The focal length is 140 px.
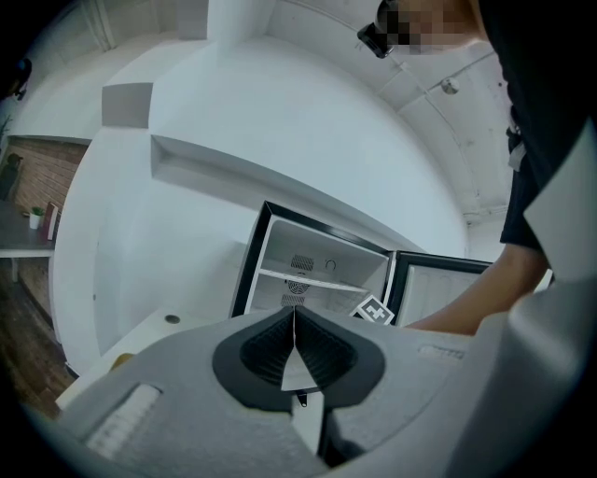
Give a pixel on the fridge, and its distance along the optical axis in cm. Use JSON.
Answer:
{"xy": [317, 267], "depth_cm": 54.0}

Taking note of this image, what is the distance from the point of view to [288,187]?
0.666 meters

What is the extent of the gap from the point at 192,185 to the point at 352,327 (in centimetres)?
78.2

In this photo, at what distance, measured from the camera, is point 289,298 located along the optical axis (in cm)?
49.5

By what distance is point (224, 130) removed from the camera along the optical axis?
0.480 metres

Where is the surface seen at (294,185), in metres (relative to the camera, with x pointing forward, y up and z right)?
(0.639, 0.244, -0.012)

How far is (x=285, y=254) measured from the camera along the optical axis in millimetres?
498

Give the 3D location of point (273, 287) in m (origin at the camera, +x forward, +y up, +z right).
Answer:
(0.476, -0.176, -0.081)

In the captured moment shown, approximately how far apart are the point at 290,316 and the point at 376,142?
1222 mm

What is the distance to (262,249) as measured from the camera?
0.266 meters

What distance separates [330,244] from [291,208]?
0.407 m

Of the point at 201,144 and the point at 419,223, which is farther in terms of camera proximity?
the point at 419,223

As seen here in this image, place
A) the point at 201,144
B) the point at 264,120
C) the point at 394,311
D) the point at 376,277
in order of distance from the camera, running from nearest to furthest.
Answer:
the point at 394,311
the point at 376,277
the point at 201,144
the point at 264,120

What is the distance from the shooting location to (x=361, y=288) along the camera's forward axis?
17.17 inches

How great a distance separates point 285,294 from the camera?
490 mm

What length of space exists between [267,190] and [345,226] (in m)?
0.517

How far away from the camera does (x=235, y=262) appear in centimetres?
61.2
